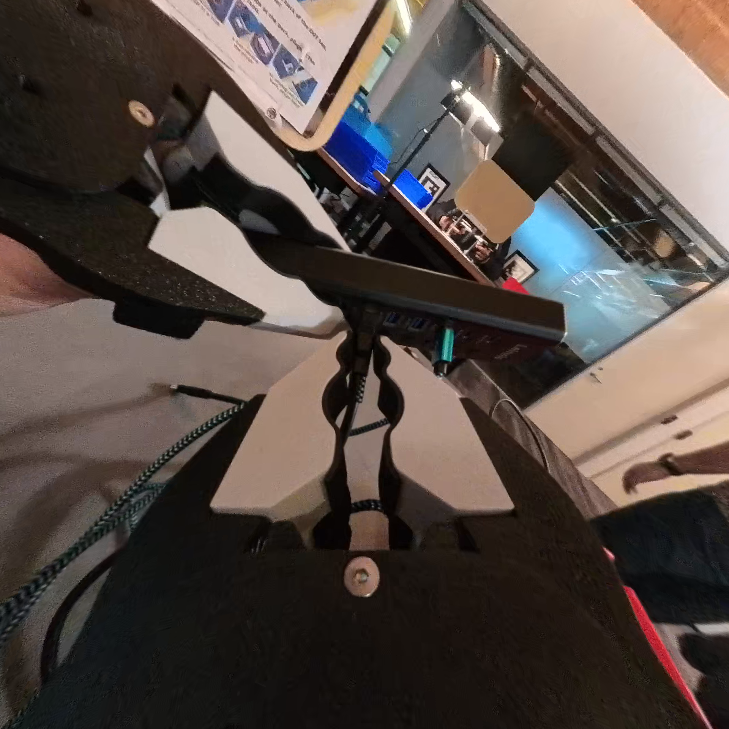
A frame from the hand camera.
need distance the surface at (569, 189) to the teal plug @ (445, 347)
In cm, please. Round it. 414 centimeters
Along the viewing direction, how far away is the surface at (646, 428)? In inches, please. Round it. 139 inches
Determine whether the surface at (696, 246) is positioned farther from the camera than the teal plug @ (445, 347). yes
